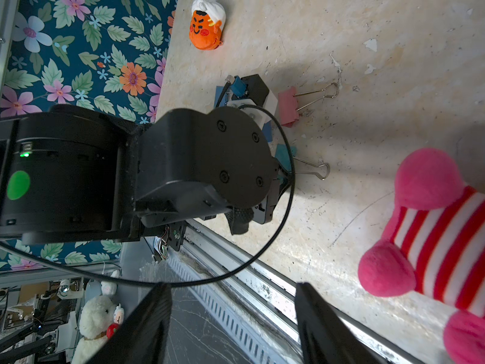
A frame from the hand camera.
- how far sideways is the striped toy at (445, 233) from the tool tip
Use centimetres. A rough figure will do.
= 15 to the right
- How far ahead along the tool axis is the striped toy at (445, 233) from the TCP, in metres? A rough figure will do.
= 0.05
